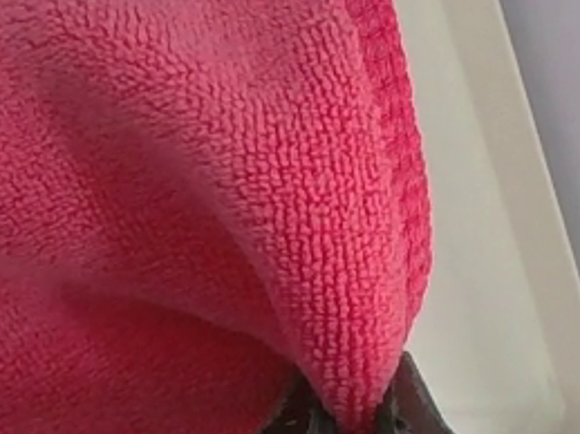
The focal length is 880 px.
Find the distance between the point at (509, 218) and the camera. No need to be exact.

From the lens, the point at (509, 218) is about 33 cm away.

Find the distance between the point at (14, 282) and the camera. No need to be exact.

From the lens, the point at (14, 282) is about 14 cm away.

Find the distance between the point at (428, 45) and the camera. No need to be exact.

From the lens, the point at (428, 45) is about 31 cm away.

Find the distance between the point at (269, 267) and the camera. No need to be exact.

From the lens, the point at (269, 267) is about 12 cm away.

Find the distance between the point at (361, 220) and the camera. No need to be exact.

From the lens, the point at (361, 220) is about 12 cm away.

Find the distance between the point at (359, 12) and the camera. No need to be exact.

From the lens, the point at (359, 12) is about 13 cm away.

